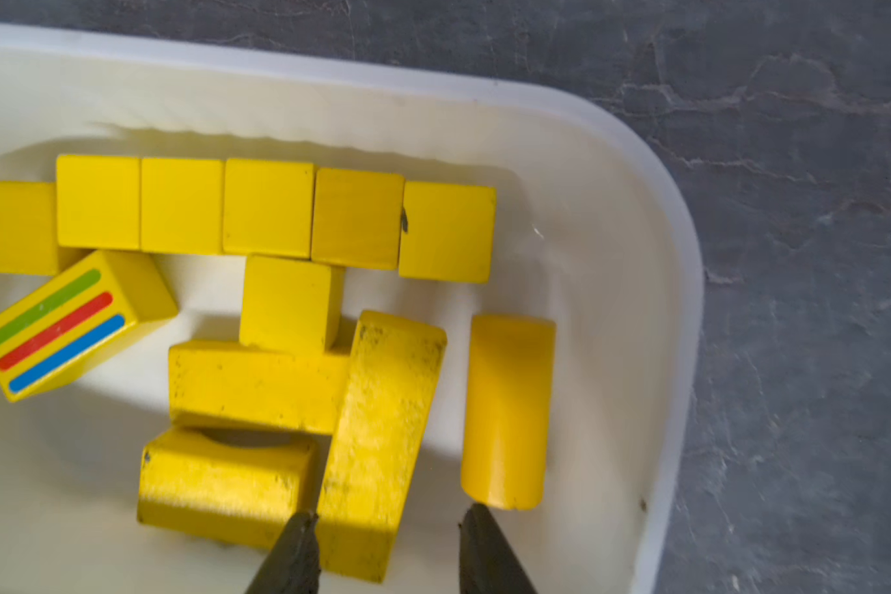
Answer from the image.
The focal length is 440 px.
If objects were handed over in order from the top of the image to the bottom, which of the yellow cube @ (448, 224) or the yellow block @ (400, 349) would be handed over last?
the yellow block
Which of the yellow block @ (400, 349) or the yellow cube @ (448, 224) leaves more empty space between itself and the bottom of the image?
the yellow cube
